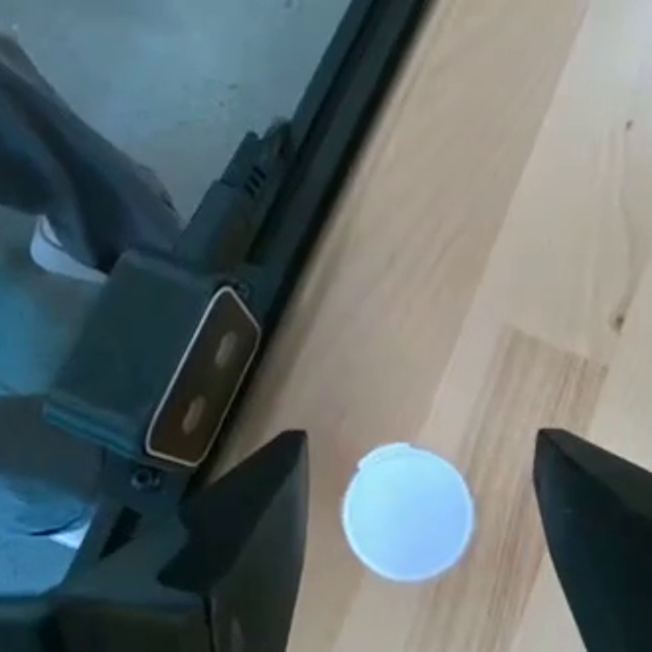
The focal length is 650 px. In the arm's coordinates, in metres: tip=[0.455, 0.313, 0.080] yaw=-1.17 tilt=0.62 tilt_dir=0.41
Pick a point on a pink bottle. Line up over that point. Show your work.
Pink bottle: at (407, 512)
Spot straight below the gripper: (419, 475)
Gap right in the image ≈ -0.002 m
Gap up in the image ≈ -0.008 m
Image right, in the arm's axes = (cos(yaw), sin(yaw)) = (cos(-1.17), sin(-1.17)) = (0.390, -0.921)
Image up, in the arm's axes = (-sin(yaw), cos(yaw)) = (0.921, 0.390)
Move = gap right · image right + gap up · image up = -0.002 · (0.390, -0.921) + (-0.008) · (0.921, 0.390) = (-0.008, -0.001) m
Target = tip + move = (0.455, 0.313) + (-0.008, -0.001) = (0.447, 0.312) m
Distance to move = √((-0.008)² + (-0.001)²) = 0.008 m
Lined up to begin with (within 0.02 m)? 0.008 < 0.02, so yes
